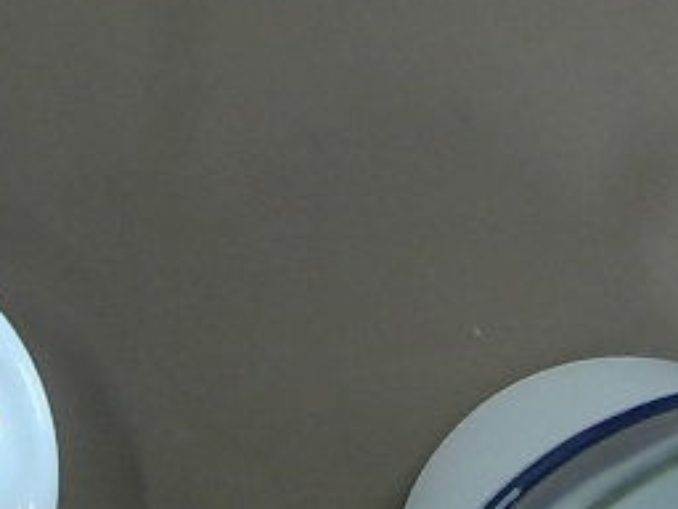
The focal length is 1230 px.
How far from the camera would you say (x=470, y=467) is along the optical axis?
0.25m

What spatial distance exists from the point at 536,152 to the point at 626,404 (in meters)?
0.06

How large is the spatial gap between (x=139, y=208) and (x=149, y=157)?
11mm

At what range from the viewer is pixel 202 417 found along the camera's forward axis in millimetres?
268

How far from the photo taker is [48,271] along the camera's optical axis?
267 millimetres

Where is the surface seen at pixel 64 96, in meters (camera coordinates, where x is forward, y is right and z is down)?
(0.265, -0.060, -0.034)

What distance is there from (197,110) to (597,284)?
0.09m

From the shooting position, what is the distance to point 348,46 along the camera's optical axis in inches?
10.40

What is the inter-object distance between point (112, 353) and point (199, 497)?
0.04m

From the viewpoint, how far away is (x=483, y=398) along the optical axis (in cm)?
26.7

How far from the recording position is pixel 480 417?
0.858 ft

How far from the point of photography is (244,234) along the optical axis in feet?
0.87

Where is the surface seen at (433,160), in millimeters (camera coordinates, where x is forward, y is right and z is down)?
(265, 20, -20)

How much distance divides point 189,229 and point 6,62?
5.4 centimetres

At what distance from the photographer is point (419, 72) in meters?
0.26

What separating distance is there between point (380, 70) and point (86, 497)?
0.11 metres

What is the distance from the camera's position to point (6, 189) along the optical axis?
26.7 centimetres

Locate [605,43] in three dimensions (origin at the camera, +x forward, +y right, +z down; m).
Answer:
(0.264, 0.057, -0.045)
